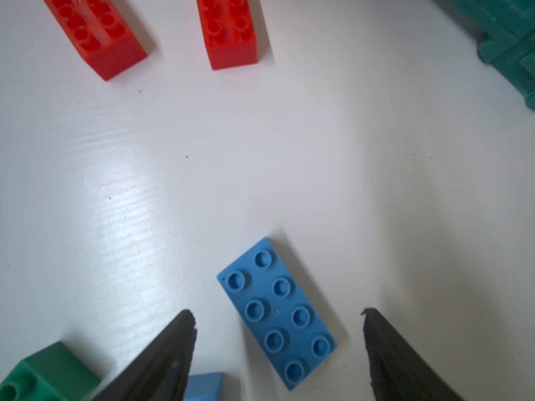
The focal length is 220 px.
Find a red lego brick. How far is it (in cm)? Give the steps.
Location: (225, 15)
Endpoints: (203, 36), (253, 26)
Apparent size = √((253 - 203)² + (36 - 26)²) = 51 px
Physical size ≈ 3.1 cm
Distance from the camera = focal length × physical size / apparent size = 220 × 3.1 / 51 = 13.4 cm
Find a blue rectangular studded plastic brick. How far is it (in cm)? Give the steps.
Location: (292, 335)
Endpoints: (251, 331), (305, 296)
Apparent size = √((305 - 251)² + (331 - 296)²) = 64 px
Physical size ≈ 3.2 cm
Distance from the camera = focal length × physical size / apparent size = 220 × 3.2 / 64 = 11.0 cm
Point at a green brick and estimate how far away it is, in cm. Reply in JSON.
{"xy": [51, 376], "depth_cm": 10.8}
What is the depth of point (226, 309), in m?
0.13
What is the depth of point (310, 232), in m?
0.14
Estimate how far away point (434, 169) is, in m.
0.16
